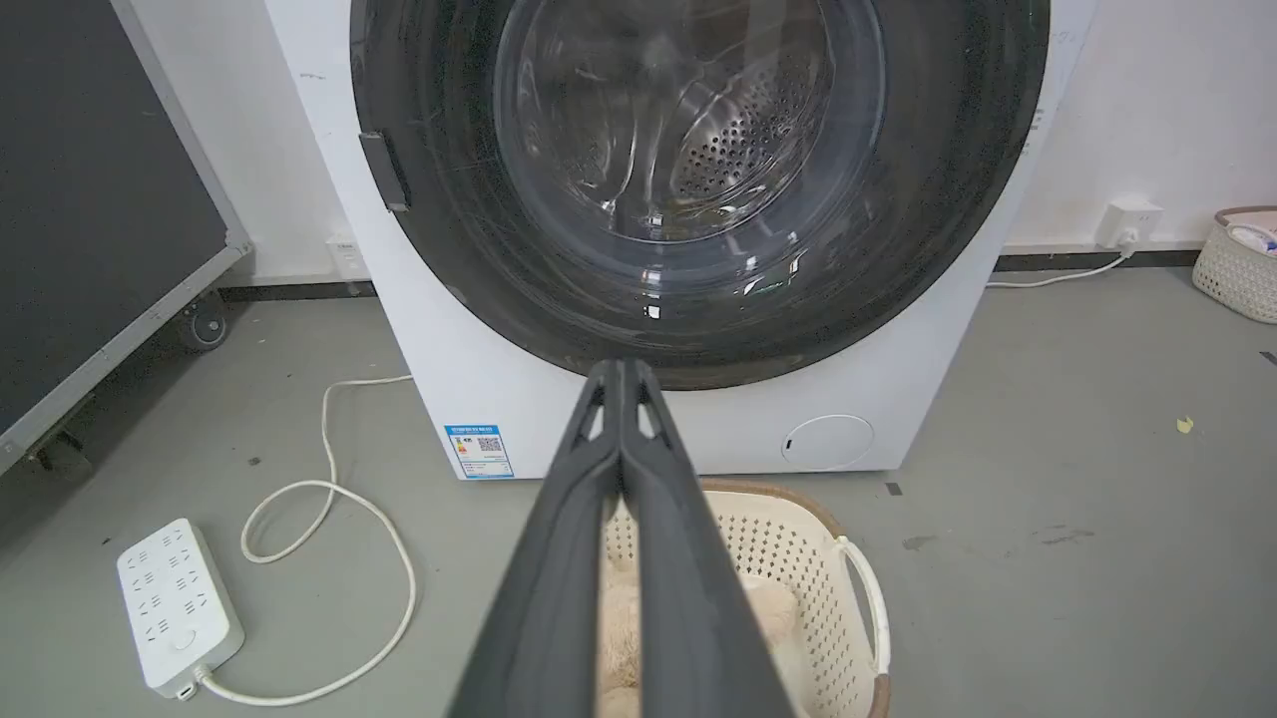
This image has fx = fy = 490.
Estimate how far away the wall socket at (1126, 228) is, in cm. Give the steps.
Actual size: about 10.2 cm
Edges: (1118, 247), (1140, 199)
Size in pixels = sqrt((1140 - 1118)^2 + (247 - 199)^2) = 53 px
Distance from the camera = focal length * actual size / size in pixels = 490 * 10.2 / 53 = 94.3 cm
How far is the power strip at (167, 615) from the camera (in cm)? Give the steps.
Actual size: about 11.1 cm
Edges: (133, 630), (225, 591)
Size in pixels = sqrt((225 - 133)^2 + (630 - 591)^2) = 100 px
Distance from the camera = focal length * actual size / size in pixels = 490 * 11.1 / 100 = 54.4 cm
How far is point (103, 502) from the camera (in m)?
0.729
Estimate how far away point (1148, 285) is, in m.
0.978
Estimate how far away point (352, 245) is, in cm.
104.2
